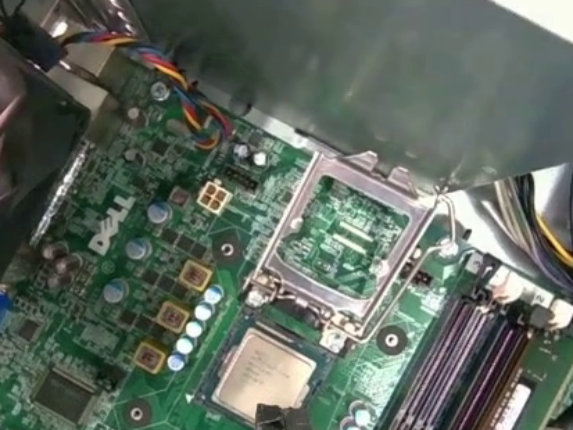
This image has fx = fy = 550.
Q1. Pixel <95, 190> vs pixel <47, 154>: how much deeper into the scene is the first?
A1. 5.7 cm

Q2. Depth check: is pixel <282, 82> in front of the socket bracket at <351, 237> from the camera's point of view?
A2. yes

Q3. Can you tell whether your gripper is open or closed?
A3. No, not clearly visible

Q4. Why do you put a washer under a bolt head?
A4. It spreads the bolt's load over a wider area and protects the surface.

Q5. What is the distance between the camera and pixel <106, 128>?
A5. 20.8 cm

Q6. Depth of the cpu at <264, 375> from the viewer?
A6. 21.3 cm

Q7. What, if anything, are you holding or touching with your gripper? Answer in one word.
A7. Unclear

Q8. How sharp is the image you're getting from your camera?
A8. Slightly soft but readable

